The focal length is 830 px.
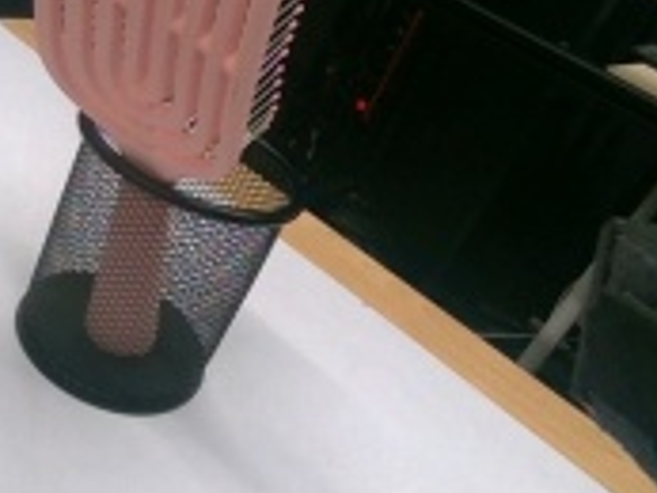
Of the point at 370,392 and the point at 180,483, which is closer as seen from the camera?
the point at 180,483

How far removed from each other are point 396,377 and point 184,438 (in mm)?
142

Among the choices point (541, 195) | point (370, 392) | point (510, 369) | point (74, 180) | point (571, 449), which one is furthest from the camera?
point (541, 195)

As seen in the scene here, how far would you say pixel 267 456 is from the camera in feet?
1.100

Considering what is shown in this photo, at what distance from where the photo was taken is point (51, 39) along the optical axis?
0.232 m

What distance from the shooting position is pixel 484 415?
0.441 metres

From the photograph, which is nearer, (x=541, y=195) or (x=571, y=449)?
(x=571, y=449)

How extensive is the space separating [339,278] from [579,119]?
1.256 m

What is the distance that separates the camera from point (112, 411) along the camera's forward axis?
0.312 m

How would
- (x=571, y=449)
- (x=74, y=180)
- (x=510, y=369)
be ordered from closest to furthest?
(x=74, y=180), (x=571, y=449), (x=510, y=369)

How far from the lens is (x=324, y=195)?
7.109 ft

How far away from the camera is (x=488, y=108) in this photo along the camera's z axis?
5.964 ft

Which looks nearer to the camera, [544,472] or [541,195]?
[544,472]

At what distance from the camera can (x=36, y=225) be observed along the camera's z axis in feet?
1.274

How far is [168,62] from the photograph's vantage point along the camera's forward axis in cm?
22.3

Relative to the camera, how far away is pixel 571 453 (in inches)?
19.35

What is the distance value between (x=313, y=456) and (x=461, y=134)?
62.62 inches

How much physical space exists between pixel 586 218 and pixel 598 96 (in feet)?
2.123

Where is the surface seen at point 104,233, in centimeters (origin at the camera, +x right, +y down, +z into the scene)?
(-7.9, -0.4, 28.4)

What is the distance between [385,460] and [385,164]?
5.955 ft

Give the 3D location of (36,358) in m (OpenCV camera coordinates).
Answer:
(-0.114, 0.044, 0.310)

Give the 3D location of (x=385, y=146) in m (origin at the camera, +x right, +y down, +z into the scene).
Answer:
(0.135, -0.259, 2.173)

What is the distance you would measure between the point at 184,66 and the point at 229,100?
0.056 feet
